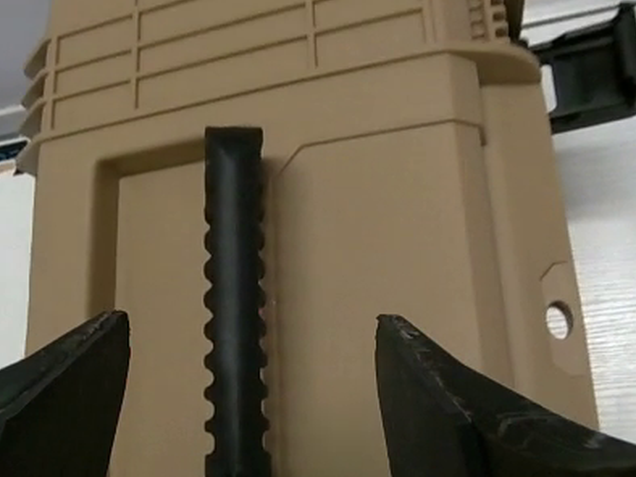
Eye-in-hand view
1. What's the distance from my viewpoint to the spot at pixel x=251, y=458?
18.9 cm
2. Has the spot at pixel x=233, y=210 got more than 50 cm of space between it and the camera?
no
3. Camera-to-spot at pixel x=233, y=310 range?
19.9 cm
